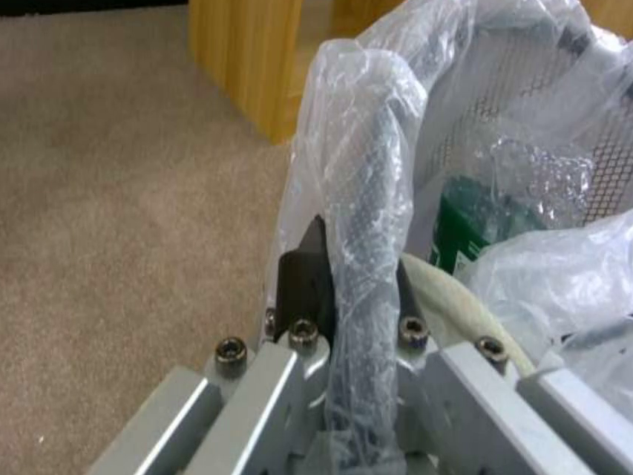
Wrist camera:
Question: How much distance separates the camera from the surface at (x=90, y=32), in centimeters? Answer in JSON.
Answer: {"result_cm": 93.6}

Question: Need depth of the surface at (x=579, y=99) from the camera. [centimeters] Answer in JSON.
Answer: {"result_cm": 16.4}

Question: distance from the surface at (x=591, y=36) to the surface at (x=542, y=164), in centimeters? Answer in JSON.
Answer: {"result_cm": 4.7}

Question: What is the distance between the camera and the surface at (x=542, y=164), in centimeters? Answer in JSON.
Answer: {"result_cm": 18.3}

Question: Check which of the surface at (x=239, y=444) and the surface at (x=591, y=36) is farther from the camera. Answer in JSON.
Answer: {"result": "surface at (x=591, y=36)"}

Question: Estimate depth: the surface at (x=239, y=273). [centimeters] Answer in JSON.
Answer: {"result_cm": 59.3}

Question: please estimate depth for the surface at (x=154, y=10)
[centimeters] Answer in JSON.
Answer: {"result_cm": 110.2}

